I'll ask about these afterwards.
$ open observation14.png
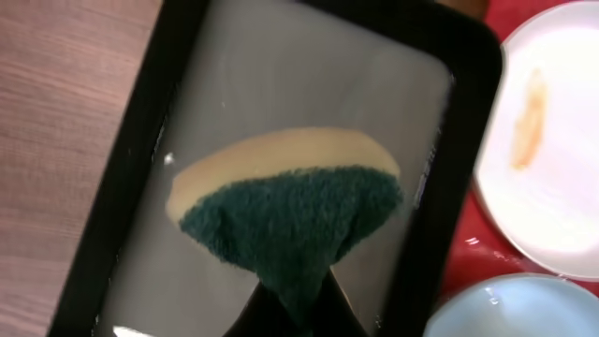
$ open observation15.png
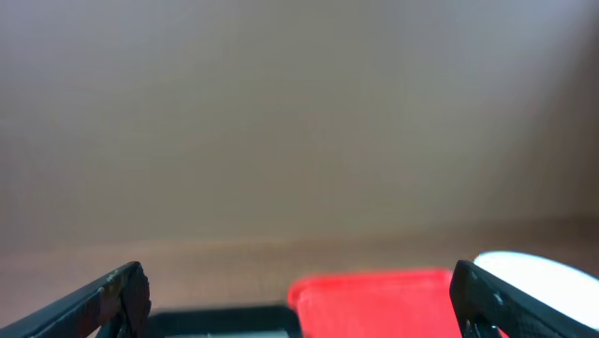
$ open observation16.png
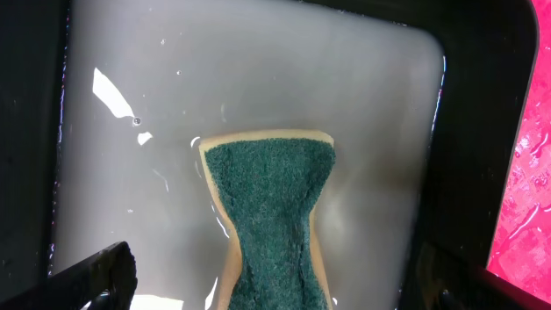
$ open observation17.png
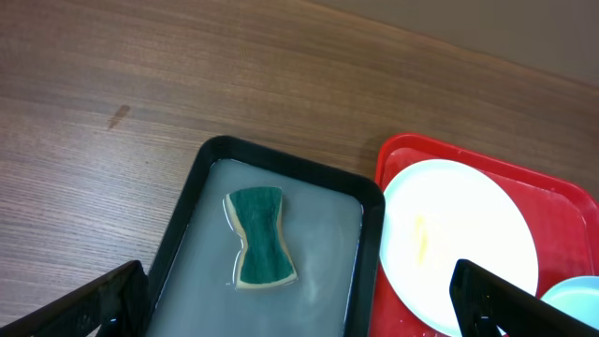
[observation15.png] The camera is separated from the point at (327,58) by fifty-nine centimetres.
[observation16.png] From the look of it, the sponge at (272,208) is eleven centimetres from the camera.
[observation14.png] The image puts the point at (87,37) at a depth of eighteen centimetres.
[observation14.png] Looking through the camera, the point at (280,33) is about twenty centimetres away.
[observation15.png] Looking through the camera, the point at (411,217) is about seventy-two centimetres away.
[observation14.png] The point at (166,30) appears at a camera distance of sixteen centimetres.
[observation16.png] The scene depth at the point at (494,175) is eleven centimetres.
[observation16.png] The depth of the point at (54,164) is twelve centimetres.
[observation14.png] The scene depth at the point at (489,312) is twenty-one centimetres.
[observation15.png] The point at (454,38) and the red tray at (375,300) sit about fifty-five centimetres from each other.
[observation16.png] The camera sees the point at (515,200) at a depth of sixteen centimetres.
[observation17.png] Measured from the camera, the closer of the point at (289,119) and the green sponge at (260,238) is the green sponge at (260,238).
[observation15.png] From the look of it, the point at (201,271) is fifty-two centimetres from the camera.
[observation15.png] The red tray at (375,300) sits forty-six centimetres from the camera.
